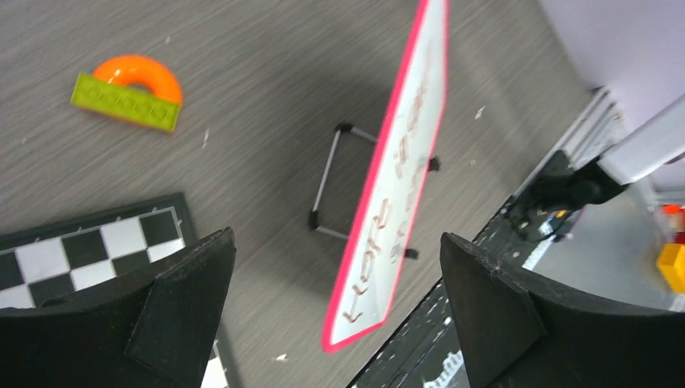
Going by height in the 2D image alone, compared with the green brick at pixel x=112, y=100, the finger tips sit lower.
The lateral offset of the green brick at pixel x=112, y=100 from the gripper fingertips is 9.4 inches left.
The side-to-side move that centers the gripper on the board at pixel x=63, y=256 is 11.0 inches left.
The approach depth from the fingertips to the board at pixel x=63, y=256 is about 3.7 inches.
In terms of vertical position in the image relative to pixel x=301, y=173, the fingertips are further down.
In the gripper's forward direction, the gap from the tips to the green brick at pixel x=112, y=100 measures 9.0 inches.
